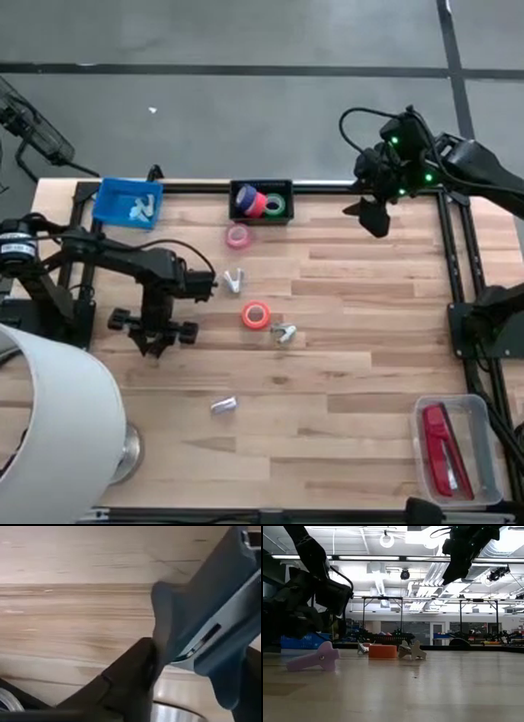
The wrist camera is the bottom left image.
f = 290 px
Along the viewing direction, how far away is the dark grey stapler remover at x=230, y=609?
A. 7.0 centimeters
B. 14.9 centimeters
A
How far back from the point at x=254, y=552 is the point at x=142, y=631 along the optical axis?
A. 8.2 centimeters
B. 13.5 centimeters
A
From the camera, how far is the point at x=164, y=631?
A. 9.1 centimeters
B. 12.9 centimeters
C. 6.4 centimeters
A
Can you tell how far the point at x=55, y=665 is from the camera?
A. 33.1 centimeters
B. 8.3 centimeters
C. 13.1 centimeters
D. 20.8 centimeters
D
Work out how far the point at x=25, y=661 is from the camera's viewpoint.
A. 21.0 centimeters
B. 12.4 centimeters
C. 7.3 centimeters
A
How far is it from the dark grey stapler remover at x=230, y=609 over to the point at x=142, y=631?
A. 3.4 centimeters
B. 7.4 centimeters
B
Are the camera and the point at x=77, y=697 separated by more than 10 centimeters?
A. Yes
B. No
B
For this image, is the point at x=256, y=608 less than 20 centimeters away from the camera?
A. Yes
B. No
A
